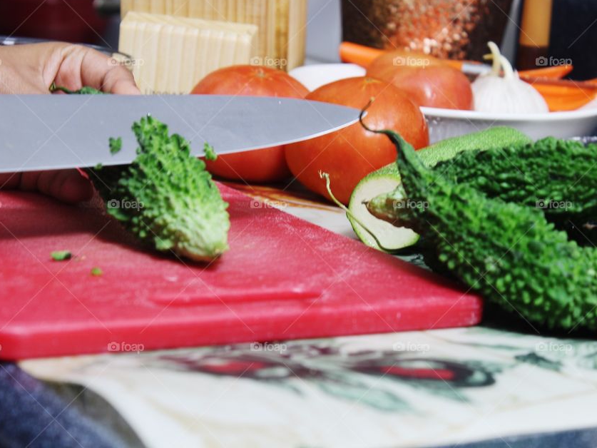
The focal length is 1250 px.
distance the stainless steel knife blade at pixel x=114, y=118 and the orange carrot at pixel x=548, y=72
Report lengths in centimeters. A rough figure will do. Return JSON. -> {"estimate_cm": 42}
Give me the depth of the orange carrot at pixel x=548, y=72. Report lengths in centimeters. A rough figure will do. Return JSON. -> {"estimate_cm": 90}
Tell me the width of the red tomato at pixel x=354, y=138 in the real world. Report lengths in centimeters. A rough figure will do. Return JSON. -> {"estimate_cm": 8}
